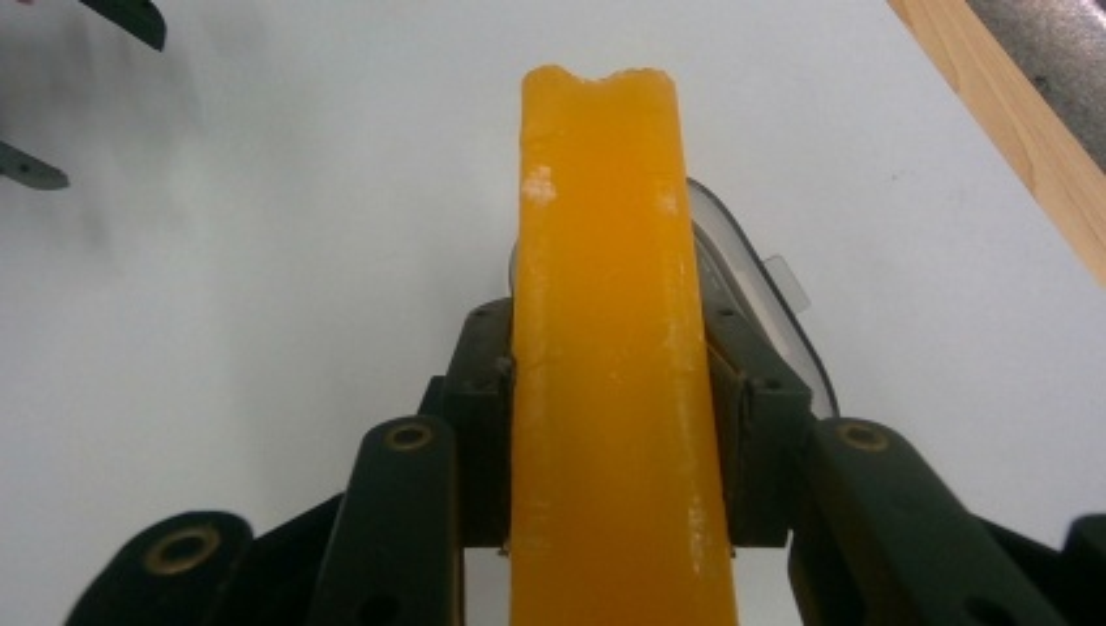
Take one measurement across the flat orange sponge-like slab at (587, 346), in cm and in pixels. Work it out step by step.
True span: about 2.9 cm
Endpoints: (513, 349), (706, 343)
Span in the image = sqrt((706 - 513)^2 + (349 - 343)^2) = 193 px
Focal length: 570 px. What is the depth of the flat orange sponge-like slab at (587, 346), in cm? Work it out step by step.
Distance = focal length * true span / span in the image = 570 * 2.9 / 193 = 8.6 cm
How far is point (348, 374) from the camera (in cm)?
23.4
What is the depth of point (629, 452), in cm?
7.8
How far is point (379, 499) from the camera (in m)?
0.061
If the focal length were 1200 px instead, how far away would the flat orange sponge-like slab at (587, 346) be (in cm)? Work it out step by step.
Distance = focal length * true span / span in the image = 1200 * 2.9 / 193 = 18.0 cm
